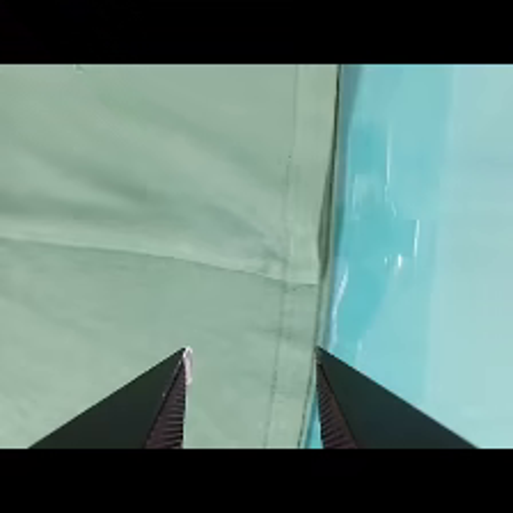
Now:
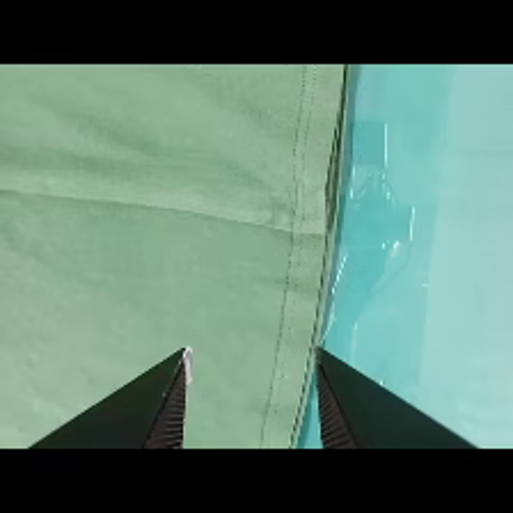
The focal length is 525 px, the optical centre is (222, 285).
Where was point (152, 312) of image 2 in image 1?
[148, 357]
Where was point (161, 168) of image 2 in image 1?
[156, 218]
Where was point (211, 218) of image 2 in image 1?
[205, 266]
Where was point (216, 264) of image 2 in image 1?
[210, 311]
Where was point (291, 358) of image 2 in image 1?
[286, 403]
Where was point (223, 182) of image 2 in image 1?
[216, 231]
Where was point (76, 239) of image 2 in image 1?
[74, 286]
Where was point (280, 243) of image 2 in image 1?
[273, 291]
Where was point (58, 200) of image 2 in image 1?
[56, 248]
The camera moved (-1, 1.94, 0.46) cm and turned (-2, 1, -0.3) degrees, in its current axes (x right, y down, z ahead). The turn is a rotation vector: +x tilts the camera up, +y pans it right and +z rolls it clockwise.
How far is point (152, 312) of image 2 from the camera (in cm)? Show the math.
In image 1: (148, 357)
Lens distortion: small
Corrected for the turn = (148, 357) rotated by (2, -1, 0.3) degrees = (139, 338)
Disparity in y = 338 - 312 = 26 px
Pixels from centre = 338 - 285 = 53 px
Depth = (focal length * move down - pixels from centre * move ahead) / disparity = (525 * 1.94 - 53 * 0.46) / 26 = (1018.5 - 24.38) / 26 = 994.12 / 26 = 38.2 cm
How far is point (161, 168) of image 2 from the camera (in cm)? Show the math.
In image 1: (156, 218)
Lens distortion: small
Corrected for the turn = (156, 218) rotated by (2, -1, 0.3) degrees = (147, 199)
Disparity in y = 199 - 168 = 31 px
Pixels from centre = 199 - 285 = -86 px
Depth = (focal length * move down - pixels from centre * move ahead) / disparity = (525 * 1.94 - (-86) * 0.46) / 31 = (1018.5 - (-39.56)) / 31 = 1058.06 / 31 = 34.1 cm
